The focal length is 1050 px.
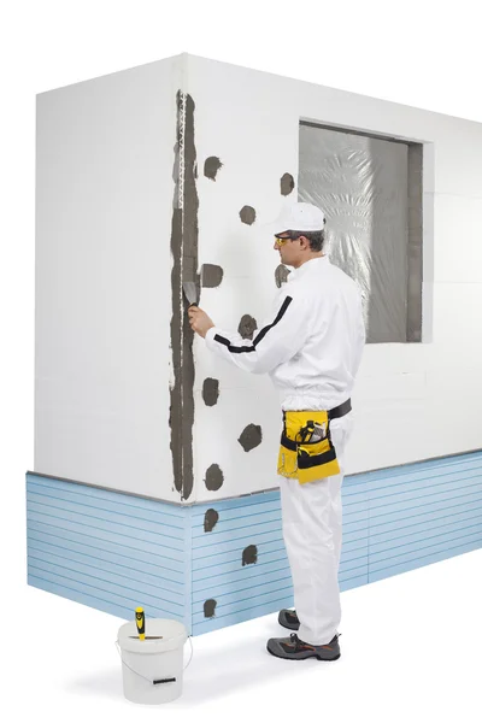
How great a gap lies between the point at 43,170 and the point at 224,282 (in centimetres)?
112

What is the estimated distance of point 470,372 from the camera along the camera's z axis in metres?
5.52

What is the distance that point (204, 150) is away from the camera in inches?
162

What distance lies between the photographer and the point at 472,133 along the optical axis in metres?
5.45

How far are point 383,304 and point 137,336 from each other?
4.79ft

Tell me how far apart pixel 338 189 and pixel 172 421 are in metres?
1.50

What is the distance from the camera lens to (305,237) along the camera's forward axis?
13.4ft

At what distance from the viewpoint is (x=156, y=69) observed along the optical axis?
4.16m

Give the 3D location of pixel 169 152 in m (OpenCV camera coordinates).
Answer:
(-0.28, -0.82, 4.10)

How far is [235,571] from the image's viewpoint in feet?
14.2

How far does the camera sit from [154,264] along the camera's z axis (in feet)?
13.7

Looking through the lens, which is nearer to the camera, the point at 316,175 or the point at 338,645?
the point at 338,645

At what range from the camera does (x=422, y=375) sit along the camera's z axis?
5176 millimetres

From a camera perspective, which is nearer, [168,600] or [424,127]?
[168,600]

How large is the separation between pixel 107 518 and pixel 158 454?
44 cm

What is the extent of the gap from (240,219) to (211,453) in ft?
3.12

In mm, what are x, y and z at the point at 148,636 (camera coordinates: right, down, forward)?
(-322, 963, 3674)

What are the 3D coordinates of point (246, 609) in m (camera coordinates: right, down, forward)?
(0.02, 1.04, 4.40)

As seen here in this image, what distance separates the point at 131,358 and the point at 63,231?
735 millimetres

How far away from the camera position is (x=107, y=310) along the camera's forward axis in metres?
4.41
